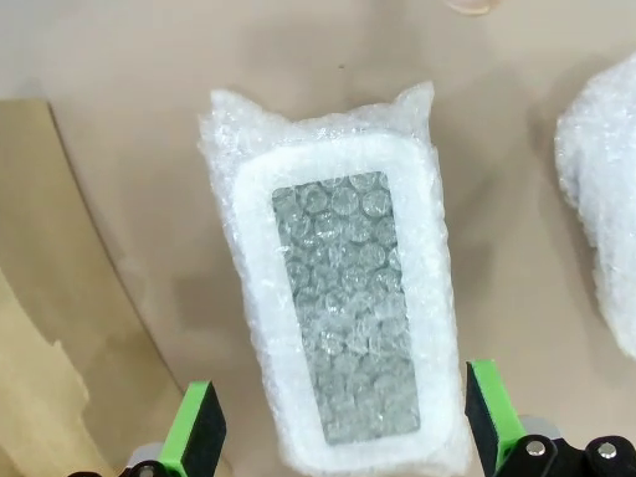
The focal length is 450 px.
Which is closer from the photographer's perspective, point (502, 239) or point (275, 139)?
point (275, 139)

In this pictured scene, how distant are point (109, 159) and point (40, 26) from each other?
0.088 meters

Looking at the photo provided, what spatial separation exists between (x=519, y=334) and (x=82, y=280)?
222 millimetres

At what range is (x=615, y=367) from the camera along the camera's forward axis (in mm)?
226

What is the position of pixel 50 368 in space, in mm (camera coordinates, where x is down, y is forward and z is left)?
(79, 238, 167)

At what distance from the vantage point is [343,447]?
176 mm

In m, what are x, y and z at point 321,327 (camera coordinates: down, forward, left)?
(0.033, 0.164, -0.001)

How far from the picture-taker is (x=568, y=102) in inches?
7.53

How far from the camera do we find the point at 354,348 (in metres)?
0.166

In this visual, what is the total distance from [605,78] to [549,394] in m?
0.178

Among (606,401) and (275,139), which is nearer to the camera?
(275,139)

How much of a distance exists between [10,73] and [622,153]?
0.961 ft

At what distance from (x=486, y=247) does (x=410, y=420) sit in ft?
0.302

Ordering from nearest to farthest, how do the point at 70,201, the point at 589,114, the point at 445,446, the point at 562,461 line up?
1. the point at 562,461
2. the point at 589,114
3. the point at 445,446
4. the point at 70,201

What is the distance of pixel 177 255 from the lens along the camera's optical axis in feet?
0.719

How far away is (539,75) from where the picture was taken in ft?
0.620

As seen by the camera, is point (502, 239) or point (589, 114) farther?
point (502, 239)

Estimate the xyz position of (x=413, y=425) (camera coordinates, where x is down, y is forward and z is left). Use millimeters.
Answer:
(77, 173, -39)

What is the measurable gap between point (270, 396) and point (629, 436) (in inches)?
10.06

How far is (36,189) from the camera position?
175mm

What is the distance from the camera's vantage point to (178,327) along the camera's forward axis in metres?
0.229

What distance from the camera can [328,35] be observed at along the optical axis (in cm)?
19.0

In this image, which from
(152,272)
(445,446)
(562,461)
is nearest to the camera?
(562,461)
